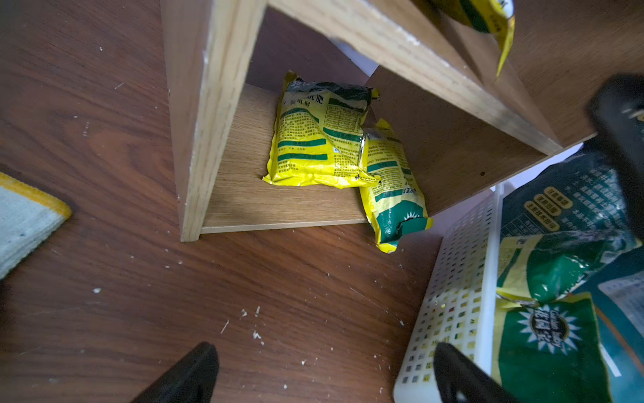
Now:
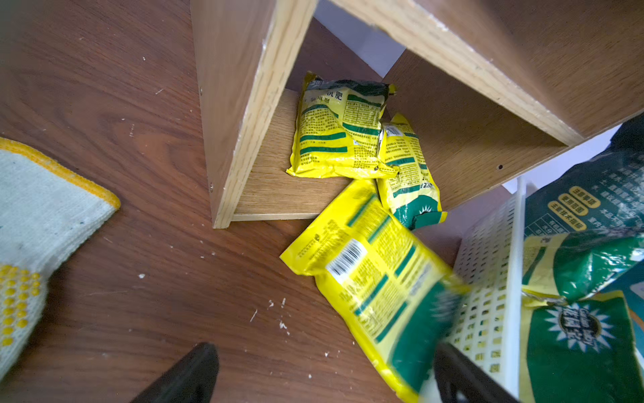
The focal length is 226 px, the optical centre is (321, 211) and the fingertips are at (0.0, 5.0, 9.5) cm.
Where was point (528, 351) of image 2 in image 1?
[500, 353]
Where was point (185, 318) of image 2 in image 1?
[147, 334]
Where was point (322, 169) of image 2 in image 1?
[301, 177]
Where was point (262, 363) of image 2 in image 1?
[234, 377]
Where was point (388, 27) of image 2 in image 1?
[351, 39]
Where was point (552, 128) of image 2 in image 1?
[531, 138]
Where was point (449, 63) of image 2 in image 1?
[423, 78]
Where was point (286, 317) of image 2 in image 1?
[261, 326]
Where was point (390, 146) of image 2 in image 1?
[372, 150]
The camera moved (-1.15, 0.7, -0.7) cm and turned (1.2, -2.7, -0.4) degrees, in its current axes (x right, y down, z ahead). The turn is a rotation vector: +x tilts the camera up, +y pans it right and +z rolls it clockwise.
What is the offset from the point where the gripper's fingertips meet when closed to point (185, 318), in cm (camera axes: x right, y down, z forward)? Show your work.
Match in image 1: (147, 334)
Lens distortion: small
With the camera's turn undone = (147, 334) rotated by (-1.2, 2.7, 0.4) degrees = (161, 335)
Shift in x = 161 - 185 = -24 px
Pixels from centre = 161 - 321 = -160 px
Depth = (focal length * move right - pixels from centre * move ahead) / shift = (226 * (-1.15) - (-160) * (-0.7)) / (-24) = (-259.9 - 112) / (-24) = -371.9 / (-24) = 15.5 cm
Right of the camera ~ -9.4 cm
Down from the camera ~ 6.9 cm
Offset = (right, down, depth) - fingertips = (-9.4, 6.9, 15.5) - (0.0, 5.0, 9.5) = (-9.4, 1.9, 6.0) cm
Between the fingers? no
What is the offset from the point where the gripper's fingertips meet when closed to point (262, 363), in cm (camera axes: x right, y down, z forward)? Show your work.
Match in image 1: (234, 377)
Lens distortion: small
With the camera's turn undone = (234, 377) rotated by (-1.2, 2.7, 0.4) degrees = (244, 381)
Shift in x = 244 - 262 = -18 px
Pixels from centre = 244 - 321 = -77 px
Depth = (focal length * move right - pixels from centre * move ahead) / shift = (226 * (-1.15) - (-77) * (-0.7)) / (-18) = (-259.9 - 53.9) / (-18) = -313.8 / (-18) = 17.4 cm
Right of the camera ~ -4.6 cm
Down from the camera ~ 11.0 cm
Offset = (right, down, depth) - fingertips = (-4.6, 11.0, 17.4) - (0.0, 5.0, 9.5) = (-4.6, 6.0, 7.9) cm
Between the fingers? no
